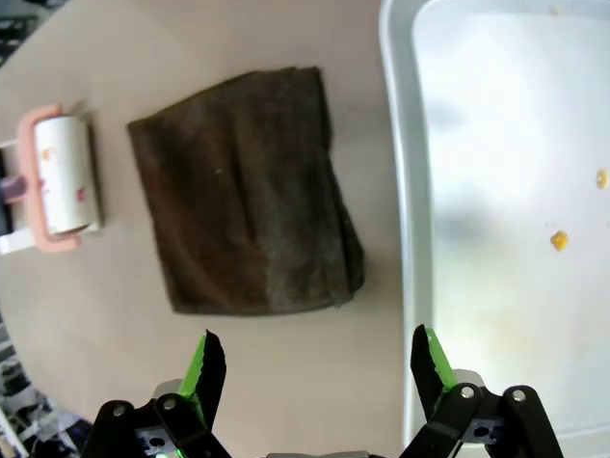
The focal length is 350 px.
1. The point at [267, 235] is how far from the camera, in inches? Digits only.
9
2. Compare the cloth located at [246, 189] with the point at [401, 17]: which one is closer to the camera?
point at [401, 17]
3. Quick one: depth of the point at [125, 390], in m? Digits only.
0.37
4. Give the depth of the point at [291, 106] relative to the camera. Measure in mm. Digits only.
211
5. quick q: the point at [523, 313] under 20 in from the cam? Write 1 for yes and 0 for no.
1
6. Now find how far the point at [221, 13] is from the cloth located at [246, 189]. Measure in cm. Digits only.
14
